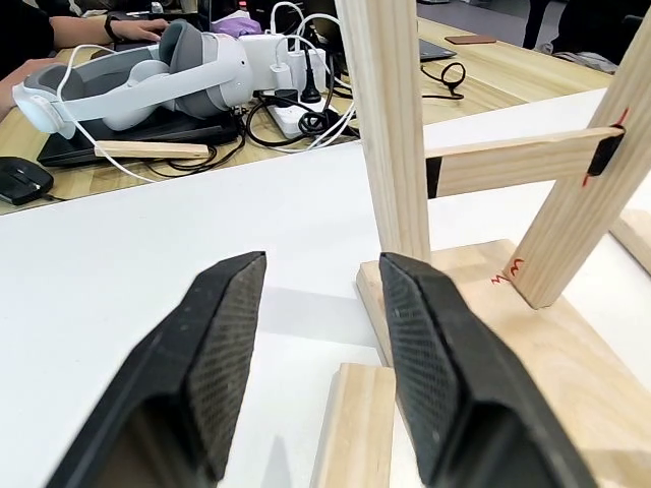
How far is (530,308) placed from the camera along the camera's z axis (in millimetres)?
198

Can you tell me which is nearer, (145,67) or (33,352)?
(33,352)

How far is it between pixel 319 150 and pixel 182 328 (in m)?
0.347

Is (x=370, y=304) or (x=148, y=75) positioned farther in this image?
(x=148, y=75)

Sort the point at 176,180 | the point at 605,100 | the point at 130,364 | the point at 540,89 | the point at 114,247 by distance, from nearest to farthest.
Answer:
the point at 130,364
the point at 605,100
the point at 114,247
the point at 176,180
the point at 540,89

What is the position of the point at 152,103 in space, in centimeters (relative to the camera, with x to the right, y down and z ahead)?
(-21.3, -18.4, 38.5)

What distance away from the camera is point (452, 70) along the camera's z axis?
1.857 ft

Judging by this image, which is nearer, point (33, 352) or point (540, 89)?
point (33, 352)

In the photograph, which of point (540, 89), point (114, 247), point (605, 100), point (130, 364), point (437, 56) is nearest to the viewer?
point (130, 364)

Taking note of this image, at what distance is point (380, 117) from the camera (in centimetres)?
11.7

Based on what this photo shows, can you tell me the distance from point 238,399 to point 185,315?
2.7 cm

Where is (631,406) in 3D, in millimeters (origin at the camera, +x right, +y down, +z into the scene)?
(161, 81, 159)

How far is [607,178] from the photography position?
0.527ft

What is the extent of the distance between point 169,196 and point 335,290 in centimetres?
20.0

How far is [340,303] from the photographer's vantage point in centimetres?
22.8

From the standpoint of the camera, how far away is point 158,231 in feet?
0.911

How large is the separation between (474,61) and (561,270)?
1.893 ft

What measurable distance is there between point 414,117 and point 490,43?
2.557 ft

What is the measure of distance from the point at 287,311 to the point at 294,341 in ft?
0.077

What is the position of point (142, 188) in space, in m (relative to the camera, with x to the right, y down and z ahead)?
(-0.188, -0.066, 0.324)

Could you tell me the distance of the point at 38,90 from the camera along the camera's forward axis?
0.353 metres

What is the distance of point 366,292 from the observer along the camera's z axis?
0.220 metres

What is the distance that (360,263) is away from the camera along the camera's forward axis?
0.767ft
